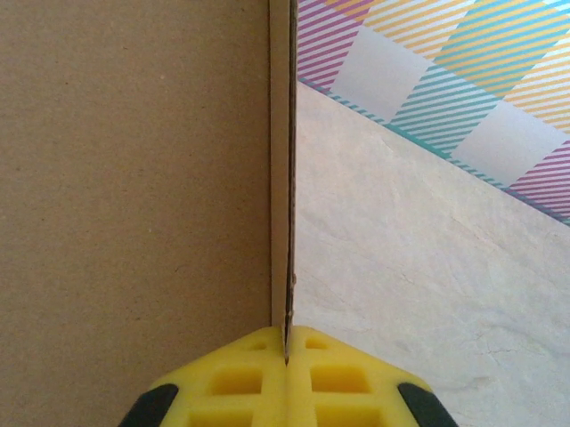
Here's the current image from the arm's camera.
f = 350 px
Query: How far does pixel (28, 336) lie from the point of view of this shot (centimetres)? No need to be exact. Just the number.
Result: 12
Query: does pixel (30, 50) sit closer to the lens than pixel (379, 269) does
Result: Yes
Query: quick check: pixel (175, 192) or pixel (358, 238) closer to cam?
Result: pixel (175, 192)
